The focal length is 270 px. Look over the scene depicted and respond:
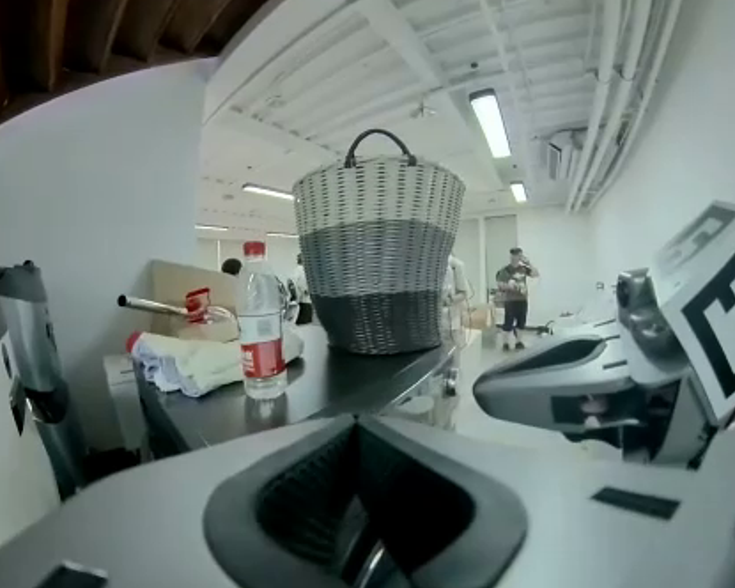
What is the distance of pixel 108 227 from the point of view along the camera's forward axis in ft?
3.227

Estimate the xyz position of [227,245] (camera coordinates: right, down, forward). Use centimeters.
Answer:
(-268.7, -92.9, 466.7)

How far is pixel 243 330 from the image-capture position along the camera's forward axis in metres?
0.343

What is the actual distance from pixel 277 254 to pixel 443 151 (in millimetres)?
3380

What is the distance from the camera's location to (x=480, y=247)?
4488 mm

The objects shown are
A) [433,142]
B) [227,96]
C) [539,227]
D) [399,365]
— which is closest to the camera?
[399,365]

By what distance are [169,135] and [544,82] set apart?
9.255 feet

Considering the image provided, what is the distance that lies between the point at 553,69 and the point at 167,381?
9.224 ft

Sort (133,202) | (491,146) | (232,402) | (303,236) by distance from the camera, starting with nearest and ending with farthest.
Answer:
(232,402), (303,236), (133,202), (491,146)

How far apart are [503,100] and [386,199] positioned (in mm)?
2311

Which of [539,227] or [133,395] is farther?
[539,227]

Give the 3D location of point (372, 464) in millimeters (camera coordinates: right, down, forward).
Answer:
(3, 66, 94)

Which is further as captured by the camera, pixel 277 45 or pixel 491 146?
pixel 491 146

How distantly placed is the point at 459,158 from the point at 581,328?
363.1cm

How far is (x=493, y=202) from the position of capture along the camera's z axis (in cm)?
421.9

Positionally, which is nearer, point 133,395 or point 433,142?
point 133,395

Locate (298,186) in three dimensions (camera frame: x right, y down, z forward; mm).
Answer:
(-160, -252, 582)

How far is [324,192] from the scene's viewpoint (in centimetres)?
53.4

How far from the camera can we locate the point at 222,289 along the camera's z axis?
1519mm

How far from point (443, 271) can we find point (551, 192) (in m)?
4.533

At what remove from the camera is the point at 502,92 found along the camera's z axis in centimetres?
175.8

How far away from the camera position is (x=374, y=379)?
0.445 metres

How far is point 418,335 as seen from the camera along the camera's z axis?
0.594 metres
